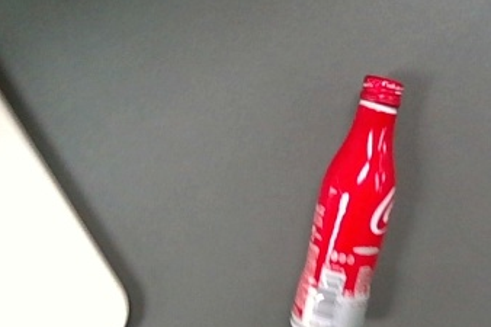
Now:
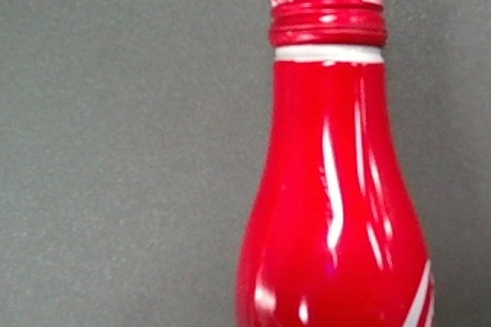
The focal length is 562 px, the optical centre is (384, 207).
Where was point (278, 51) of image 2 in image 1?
[361, 101]
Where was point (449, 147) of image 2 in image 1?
[413, 149]
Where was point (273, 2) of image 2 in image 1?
[364, 85]
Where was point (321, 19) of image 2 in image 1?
[379, 95]
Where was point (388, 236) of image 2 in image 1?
[383, 172]
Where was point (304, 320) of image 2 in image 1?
[350, 191]
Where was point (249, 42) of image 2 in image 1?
[346, 89]
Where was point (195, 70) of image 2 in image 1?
[322, 94]
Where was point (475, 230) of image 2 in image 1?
[416, 185]
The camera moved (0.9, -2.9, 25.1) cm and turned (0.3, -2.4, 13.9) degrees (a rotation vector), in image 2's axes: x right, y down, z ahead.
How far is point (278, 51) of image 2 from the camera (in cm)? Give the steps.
Same point in image 1: (361, 101)
Lens distortion: small
Corrected for the turn = (361, 101) rotated by (-0.3, 2.4, -13.9) degrees = (360, 110)
Disparity in x = 360 - 278 = 82 px
Pixels from centre = 360 - 384 = -24 px
Depth = (focal length × move right - pixels from centre × move ahead) / disparity = (562 × 0.9 - (-24) × 25.1) / 82 = (505.8 - (-602.4)) / 82 = 1108.2 / 82 = 13.5 cm
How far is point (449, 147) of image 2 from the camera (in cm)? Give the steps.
Same point in image 1: (413, 149)
Lens distortion: small
Corrected for the turn = (413, 149) rotated by (-0.3, 2.4, -13.9) degrees = (422, 144)
Disparity in x = 422 - 449 = -27 px
Pixels from centre = 422 - 384 = 38 px
Depth = (focal length × move right - pixels from centre × move ahead) / disparity = (562 × 0.9 - 38 × 25.1) / (-27) = (505.8 - 953.8) / (-27) = -448 / (-27) = 16.6 cm
